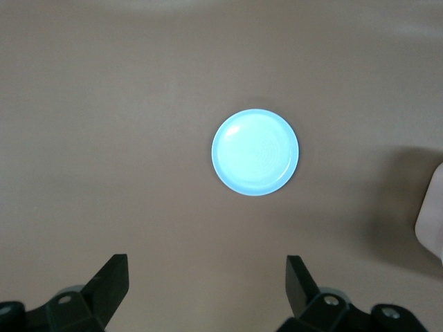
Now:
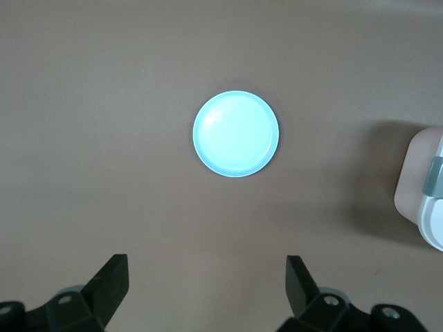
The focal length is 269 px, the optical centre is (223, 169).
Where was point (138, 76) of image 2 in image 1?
[160, 89]
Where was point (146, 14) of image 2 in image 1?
[172, 29]
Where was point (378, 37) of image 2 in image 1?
[406, 62]
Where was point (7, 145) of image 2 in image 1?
[31, 150]
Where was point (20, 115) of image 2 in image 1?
[45, 121]
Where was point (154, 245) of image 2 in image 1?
[165, 258]
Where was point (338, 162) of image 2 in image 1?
[358, 186]
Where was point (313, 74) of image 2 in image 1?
[336, 96]
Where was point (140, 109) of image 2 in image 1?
[161, 122]
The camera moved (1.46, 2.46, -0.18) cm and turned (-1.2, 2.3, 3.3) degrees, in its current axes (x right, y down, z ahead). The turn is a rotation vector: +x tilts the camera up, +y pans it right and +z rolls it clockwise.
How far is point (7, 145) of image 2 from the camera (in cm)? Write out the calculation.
Match in image 1: (31, 150)
Lens distortion: small
With the camera's turn undone = (31, 150) rotated by (1.2, -2.3, -3.3) degrees = (13, 155)
Disparity in y = 155 − 145 = 10 px
Pixels from centre = 155 − 169 = -14 px
Depth = (focal length × move down − pixels from centre × move ahead) / disparity = (269 × 2.46 − (-14) × (-0.18)) / 10 = (661.74 − 2.52) / 10 = 659.22 / 10 = 65.9 cm
